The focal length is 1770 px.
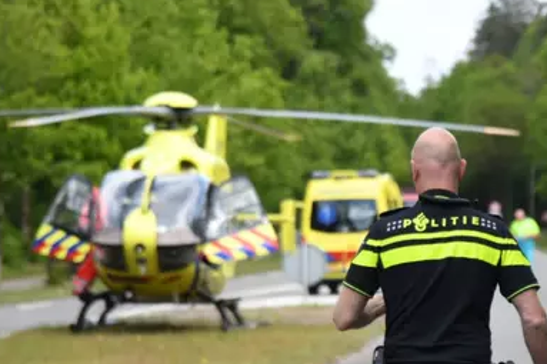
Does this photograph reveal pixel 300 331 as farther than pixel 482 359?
Yes

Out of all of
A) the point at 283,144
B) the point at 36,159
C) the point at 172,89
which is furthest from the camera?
the point at 283,144

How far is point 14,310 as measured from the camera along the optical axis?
3529 centimetres

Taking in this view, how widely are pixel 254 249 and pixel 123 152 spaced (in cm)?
2332

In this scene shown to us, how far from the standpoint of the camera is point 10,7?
162ft

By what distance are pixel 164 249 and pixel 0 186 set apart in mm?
22564

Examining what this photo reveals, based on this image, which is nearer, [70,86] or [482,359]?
[482,359]

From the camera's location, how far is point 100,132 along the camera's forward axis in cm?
4904

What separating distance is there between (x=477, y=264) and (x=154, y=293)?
21450 mm

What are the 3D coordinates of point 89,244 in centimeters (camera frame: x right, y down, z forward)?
(-287, 98, 2775)

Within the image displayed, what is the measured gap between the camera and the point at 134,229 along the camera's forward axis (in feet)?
87.4

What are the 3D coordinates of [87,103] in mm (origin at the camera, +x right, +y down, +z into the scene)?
(-5099, -2159, 48974)

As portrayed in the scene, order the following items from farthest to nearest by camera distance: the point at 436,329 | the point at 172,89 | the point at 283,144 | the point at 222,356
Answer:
the point at 283,144 → the point at 172,89 → the point at 222,356 → the point at 436,329

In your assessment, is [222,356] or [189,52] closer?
[222,356]

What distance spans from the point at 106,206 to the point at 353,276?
69.4ft

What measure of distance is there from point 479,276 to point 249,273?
5766cm

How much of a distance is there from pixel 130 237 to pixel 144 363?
236 inches

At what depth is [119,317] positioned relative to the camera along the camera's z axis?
106ft

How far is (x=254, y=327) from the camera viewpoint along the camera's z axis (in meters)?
28.1

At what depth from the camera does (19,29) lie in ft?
160

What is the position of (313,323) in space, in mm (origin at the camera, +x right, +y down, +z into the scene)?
(671, 2377, 29664)

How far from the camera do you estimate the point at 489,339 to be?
20.3 feet

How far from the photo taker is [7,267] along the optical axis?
6262 cm
